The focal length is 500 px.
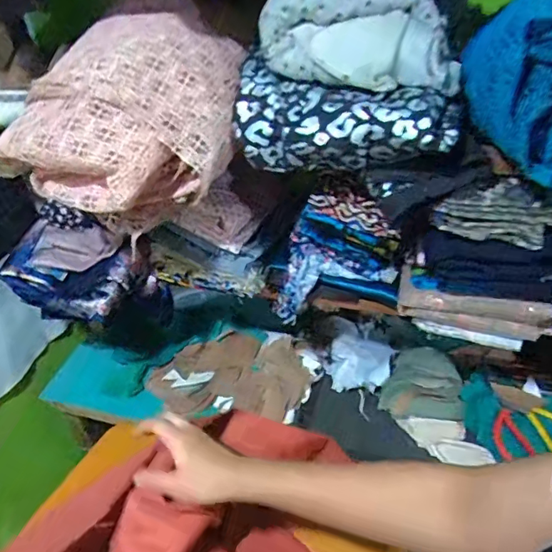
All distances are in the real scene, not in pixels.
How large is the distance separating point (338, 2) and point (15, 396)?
3.206ft

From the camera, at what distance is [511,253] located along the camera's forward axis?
1.966 ft

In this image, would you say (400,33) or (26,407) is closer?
(400,33)

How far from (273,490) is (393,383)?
46.6cm

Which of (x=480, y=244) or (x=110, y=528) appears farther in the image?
(x=480, y=244)

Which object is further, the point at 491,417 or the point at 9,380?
the point at 9,380

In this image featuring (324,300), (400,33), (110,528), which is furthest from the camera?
(324,300)

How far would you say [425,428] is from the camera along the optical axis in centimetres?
83.0

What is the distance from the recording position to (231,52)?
66.4 centimetres

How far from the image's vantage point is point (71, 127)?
0.56 metres

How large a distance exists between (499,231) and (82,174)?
0.49 metres

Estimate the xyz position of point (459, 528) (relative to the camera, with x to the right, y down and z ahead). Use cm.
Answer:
(14.4, 19.8, 38.9)

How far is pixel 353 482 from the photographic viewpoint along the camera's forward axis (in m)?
0.44

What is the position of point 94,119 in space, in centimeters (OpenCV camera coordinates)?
(-20.6, -17.8, 56.2)

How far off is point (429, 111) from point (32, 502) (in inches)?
43.72

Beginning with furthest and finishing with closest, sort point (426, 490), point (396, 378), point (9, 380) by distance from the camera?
point (9, 380)
point (396, 378)
point (426, 490)

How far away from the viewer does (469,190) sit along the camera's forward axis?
1.871 ft

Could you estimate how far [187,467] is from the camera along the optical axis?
1.595 ft

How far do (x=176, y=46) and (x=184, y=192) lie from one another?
7.19 inches

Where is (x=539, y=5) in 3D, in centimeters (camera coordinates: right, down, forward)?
(24.1, -24.8, 45.4)

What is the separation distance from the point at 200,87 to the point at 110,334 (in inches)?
25.26

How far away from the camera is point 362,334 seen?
1.04 m

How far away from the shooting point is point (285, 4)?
551mm
